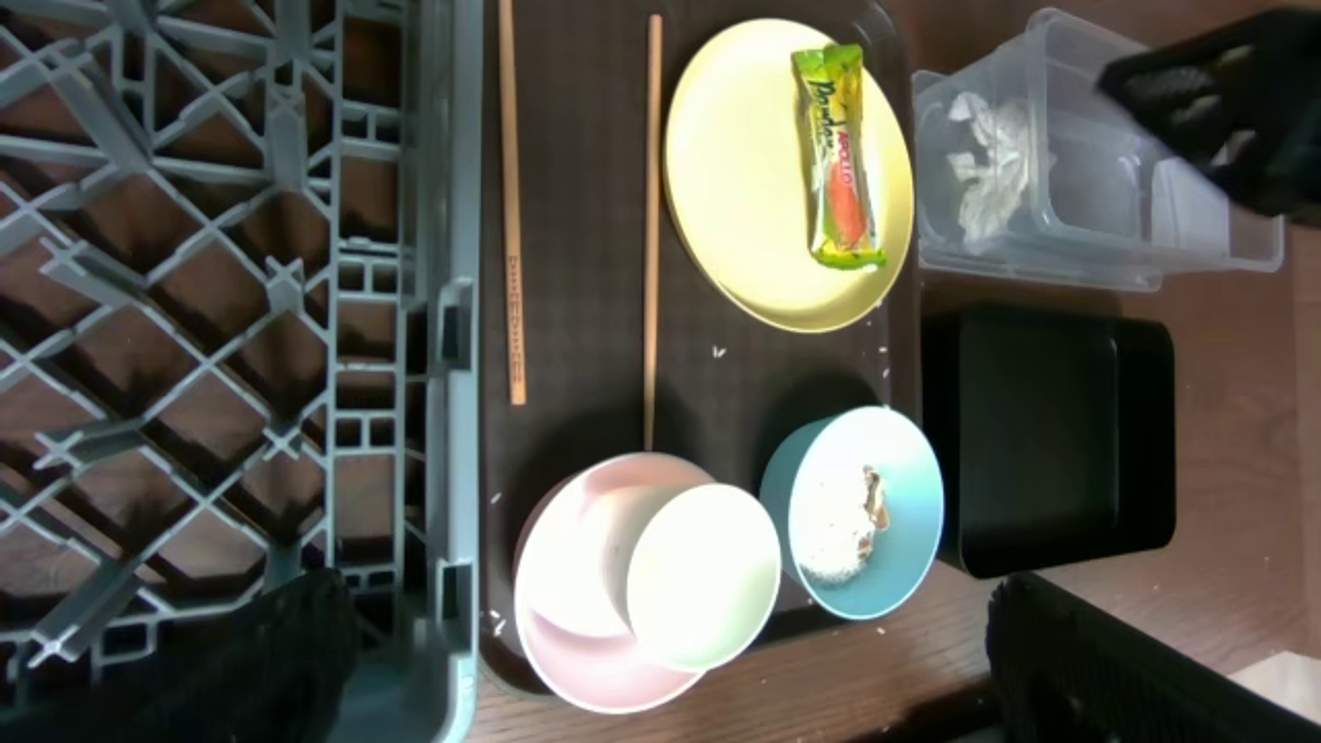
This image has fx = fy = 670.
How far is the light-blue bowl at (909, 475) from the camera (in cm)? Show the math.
Physical size ≈ 12.3 cm
Edge pixels: (827, 419), (895, 607)
Size in the image = √((895 - 827)² + (607 - 419)²) = 200 px
Depth = focal length · physical size / size in the image = 670 · 12.3 / 200 = 41.2 cm
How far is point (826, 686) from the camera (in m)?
0.424
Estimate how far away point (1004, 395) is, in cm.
51.2
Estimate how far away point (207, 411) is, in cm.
27.1
